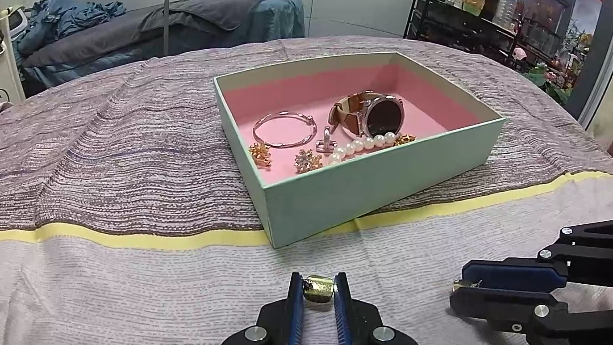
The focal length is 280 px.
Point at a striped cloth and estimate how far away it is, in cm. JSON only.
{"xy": [94, 154], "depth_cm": 18.6}
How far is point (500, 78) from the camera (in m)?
0.392
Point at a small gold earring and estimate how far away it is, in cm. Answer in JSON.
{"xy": [320, 290], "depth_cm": 12.3}
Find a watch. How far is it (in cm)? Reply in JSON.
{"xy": [376, 114], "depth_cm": 20.3}
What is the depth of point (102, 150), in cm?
19.1
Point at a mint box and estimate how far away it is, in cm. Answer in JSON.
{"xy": [362, 194], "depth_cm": 15.2}
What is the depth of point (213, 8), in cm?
61.7
